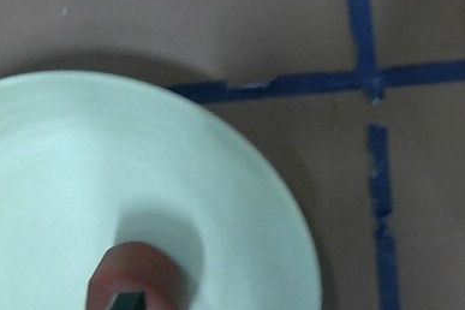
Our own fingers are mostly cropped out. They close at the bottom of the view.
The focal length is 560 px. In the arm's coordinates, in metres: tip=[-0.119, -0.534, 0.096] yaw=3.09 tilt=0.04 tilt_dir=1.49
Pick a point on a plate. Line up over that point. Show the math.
Plate: at (39, 171)
Spot straight below the gripper: (301, 215)
Error right in the image: about -0.117 m
Error up in the image: about 0.015 m
Image right, in the arm's axes = (cos(yaw), sin(yaw)) = (cos(3.09), sin(3.09)) = (-0.999, 0.052)
Image up, in the arm's axes = (-sin(yaw), cos(yaw)) = (-0.052, -0.999)
Move = error right * image right + error up * image up = -0.117 * (-0.999, 0.052) + 0.015 * (-0.052, -0.999) = (0.116, -0.021) m
New position = tip + move = (-0.119, -0.534) + (0.116, -0.021) = (-0.003, -0.555) m
Length of the move = sqrt(0.116^2 + (-0.021)^2) = 0.118 m
Lined up to begin with (within 0.02 m)? 0.118 >= 0.02, so no
